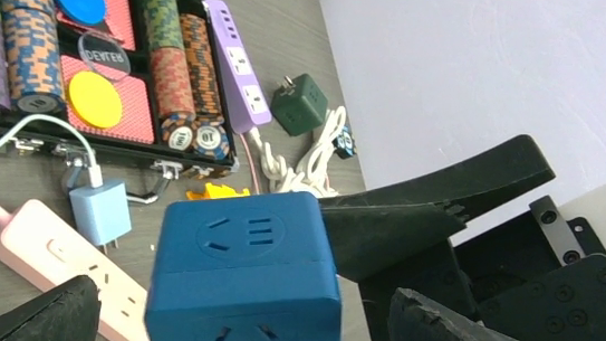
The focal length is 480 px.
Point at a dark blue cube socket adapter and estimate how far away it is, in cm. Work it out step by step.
Position in the image: (242, 306)
Edges: (145, 317), (340, 301)
Apparent size = √((340 - 145)² + (317 - 301)²) = 196 px
Actual size ≈ 5.8 cm
Distance = focal length · actual size / apparent size = 480 · 5.8 / 196 = 14.2 cm
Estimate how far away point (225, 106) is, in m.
0.538
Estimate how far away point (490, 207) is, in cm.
20.2
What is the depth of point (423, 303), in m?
0.123
